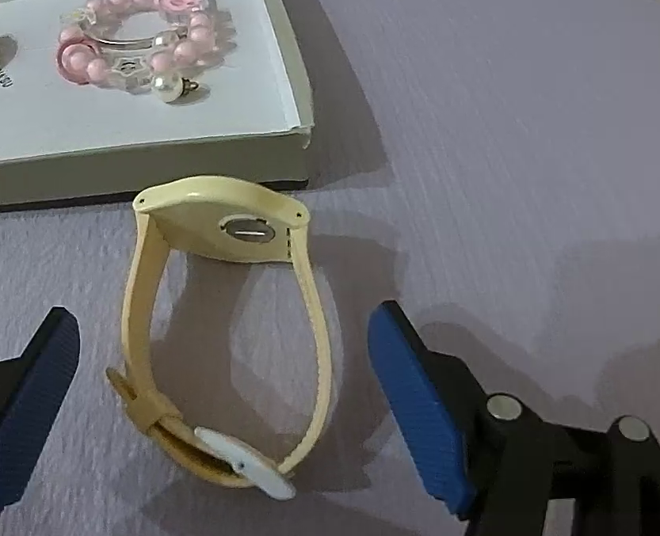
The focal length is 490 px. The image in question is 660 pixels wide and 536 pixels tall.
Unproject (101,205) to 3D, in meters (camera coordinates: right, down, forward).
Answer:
(-0.078, -0.020, 0.154)

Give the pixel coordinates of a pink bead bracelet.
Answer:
(139, 43)

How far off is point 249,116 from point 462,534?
16.5cm

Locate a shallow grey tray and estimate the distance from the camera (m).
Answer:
[20,194], 0.139 m

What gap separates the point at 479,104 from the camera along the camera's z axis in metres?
0.210

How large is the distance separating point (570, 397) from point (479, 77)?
15.7 centimetres

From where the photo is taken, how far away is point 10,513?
9.8cm

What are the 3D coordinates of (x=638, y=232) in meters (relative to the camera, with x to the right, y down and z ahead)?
(0.135, -0.009, 0.182)

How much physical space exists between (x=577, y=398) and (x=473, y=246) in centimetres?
6.4

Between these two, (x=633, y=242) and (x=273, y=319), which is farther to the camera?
(x=633, y=242)

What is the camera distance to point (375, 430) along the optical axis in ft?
0.423

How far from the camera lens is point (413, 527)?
11.6 centimetres

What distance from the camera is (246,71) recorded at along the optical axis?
19.9cm

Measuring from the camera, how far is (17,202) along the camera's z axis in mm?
142

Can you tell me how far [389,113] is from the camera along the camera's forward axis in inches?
7.81

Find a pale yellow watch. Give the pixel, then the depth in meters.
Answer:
[226,328], 0.138 meters

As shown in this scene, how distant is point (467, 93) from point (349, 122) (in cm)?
6.5

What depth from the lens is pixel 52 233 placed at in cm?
14.5

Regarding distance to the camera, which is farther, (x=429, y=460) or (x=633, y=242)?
(x=633, y=242)

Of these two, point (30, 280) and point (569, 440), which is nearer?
point (569, 440)
